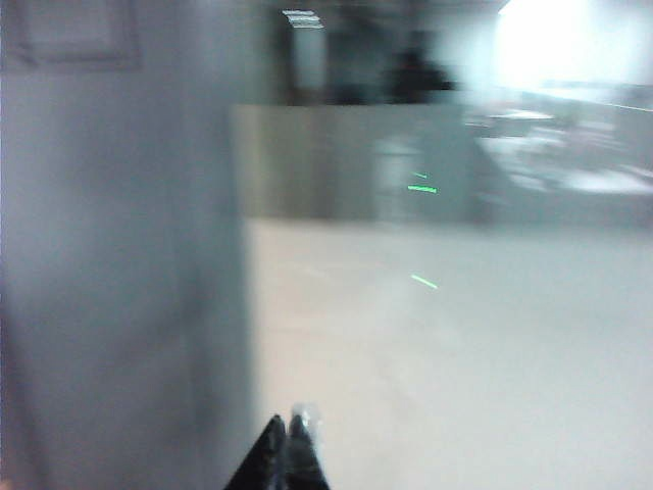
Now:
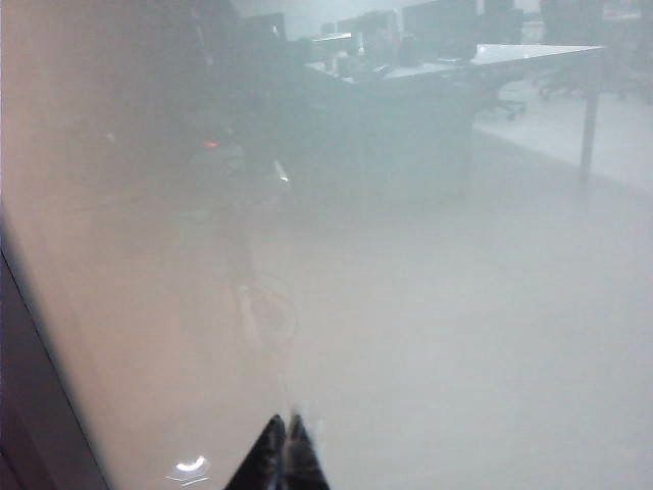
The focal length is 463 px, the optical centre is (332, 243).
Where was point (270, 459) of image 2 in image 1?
on the gripper
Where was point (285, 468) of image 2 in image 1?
on the gripper
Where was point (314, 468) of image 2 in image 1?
on the gripper
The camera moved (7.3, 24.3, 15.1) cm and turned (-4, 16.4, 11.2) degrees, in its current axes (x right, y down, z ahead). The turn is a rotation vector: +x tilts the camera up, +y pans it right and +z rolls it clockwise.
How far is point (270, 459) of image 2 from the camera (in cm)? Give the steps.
Match in image 1: it moves with the camera, so can't triangulate
Estimated depth ≈ 8.3 cm
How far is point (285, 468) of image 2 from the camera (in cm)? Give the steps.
Match in image 1: it moves with the camera, so can't triangulate
Estimated depth ≈ 8.1 cm
